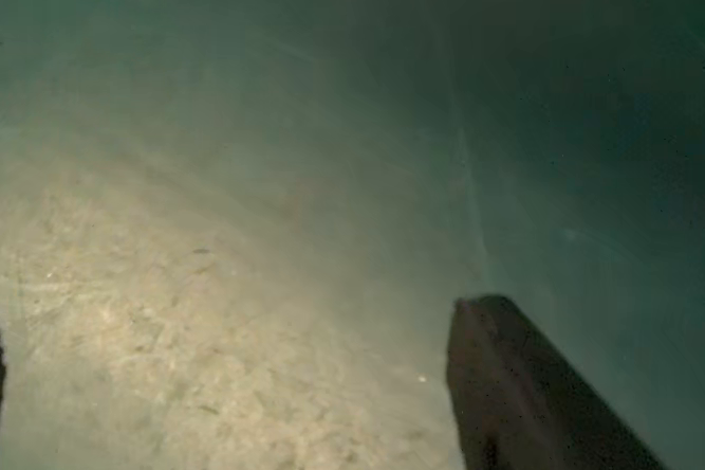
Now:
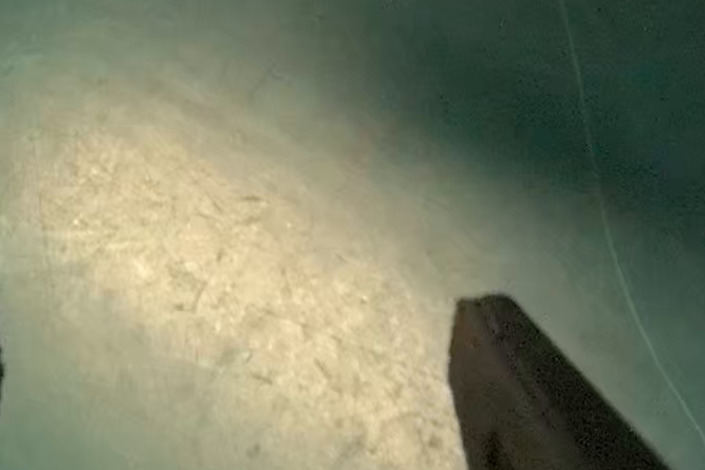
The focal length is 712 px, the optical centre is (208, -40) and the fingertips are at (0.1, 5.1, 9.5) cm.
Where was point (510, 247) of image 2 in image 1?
[412, 288]
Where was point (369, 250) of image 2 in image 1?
[299, 293]
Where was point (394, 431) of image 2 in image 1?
[319, 450]
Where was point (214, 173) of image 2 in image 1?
[170, 229]
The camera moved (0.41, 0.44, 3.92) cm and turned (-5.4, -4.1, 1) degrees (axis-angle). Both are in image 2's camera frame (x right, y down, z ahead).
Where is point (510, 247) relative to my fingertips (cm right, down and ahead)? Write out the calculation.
Same point in image 1: (412, 288)
Lens distortion: small
Without the rotation = (412, 288) rotated by (5.4, 4.1, -1) degrees = (465, 212)
Disparity in x = 465 − 510 = -45 px
Pixels from centre = 465 − 208 = 257 px
Depth = (focal length × move right − pixels from centre × move ahead) / disparity = (712 × 0.41 − 257 × 3.92) / (-45) = (291.92 − 1007.44) / (-45) = -715.52 / (-45) = 15.9 cm
Right of the camera ≈ 6.8 cm
Down from the camera ≈ 6.0 cm
From the fingertips = (right, down, depth) − fingertips = (6.8, 6.0, 15.9) − (0.1, 5.1, 9.5) = (6.7, 0.9, 6.4) cm
Between the fingers? no
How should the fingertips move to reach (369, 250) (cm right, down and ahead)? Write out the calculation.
Same point in image 1: (299, 293)
Lens distortion: small, but non-square pixels can throw off triangulation
Estimated depth ≈ 17.1 cm
Right of the camera ≈ 3.9 cm
Down from the camera ≈ 6.5 cm
From the fingertips = (right, down, depth) − fingertips = (3.9, 6.5, 17.1) − (0.1, 5.1, 9.5) = (3.8, 1.4, 7.6) cm
Between the fingers? no
